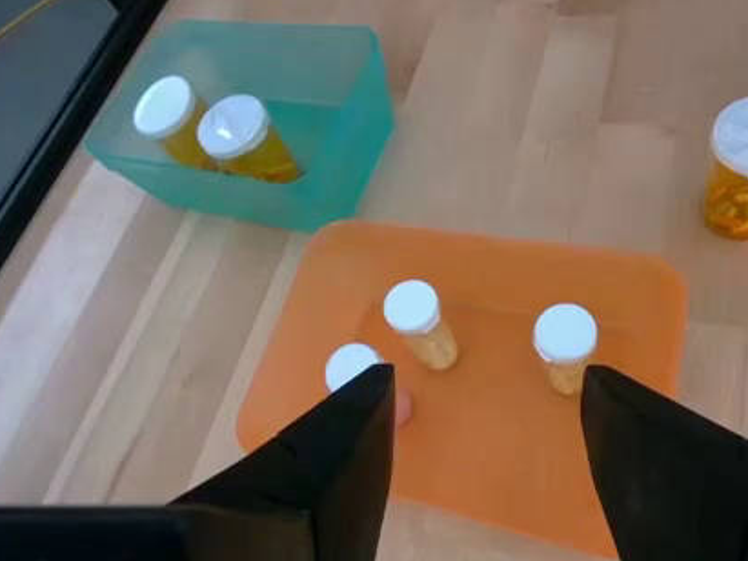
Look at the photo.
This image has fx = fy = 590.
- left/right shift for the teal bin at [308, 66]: left: 101 mm
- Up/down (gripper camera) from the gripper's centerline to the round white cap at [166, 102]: up
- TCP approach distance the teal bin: 357 mm
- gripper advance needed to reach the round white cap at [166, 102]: 309 mm
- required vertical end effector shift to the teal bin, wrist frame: up: 69 mm
